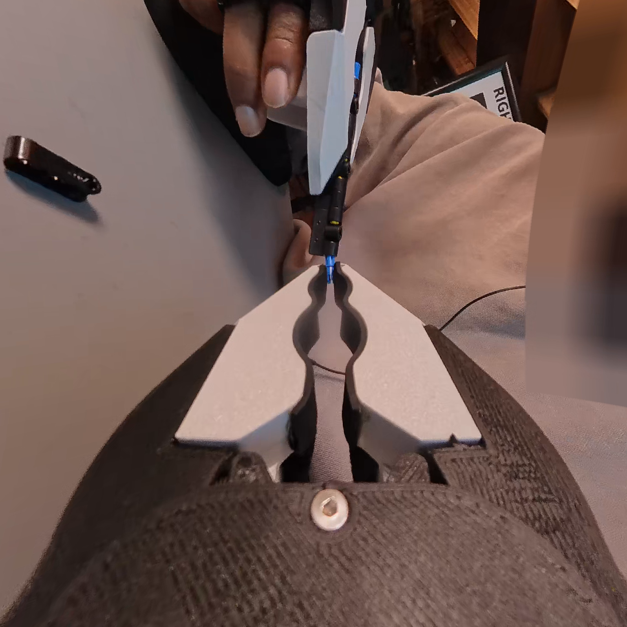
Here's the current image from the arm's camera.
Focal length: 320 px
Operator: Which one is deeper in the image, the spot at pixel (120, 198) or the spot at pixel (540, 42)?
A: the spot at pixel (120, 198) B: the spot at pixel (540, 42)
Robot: B
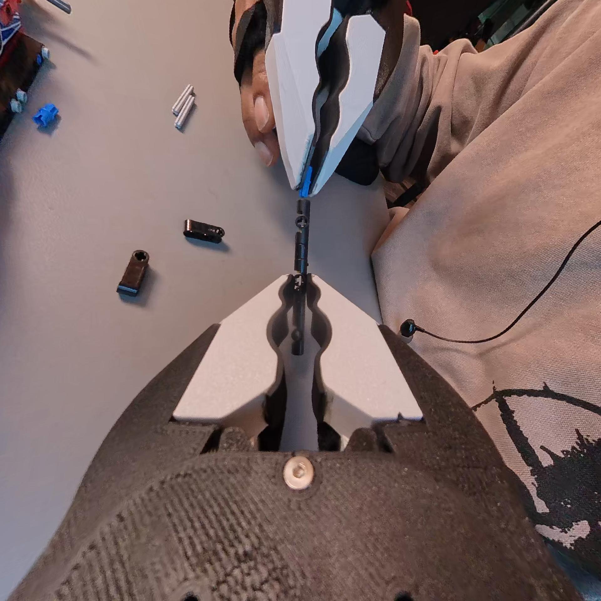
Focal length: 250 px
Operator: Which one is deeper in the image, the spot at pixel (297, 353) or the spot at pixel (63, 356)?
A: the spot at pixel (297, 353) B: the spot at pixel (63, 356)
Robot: A
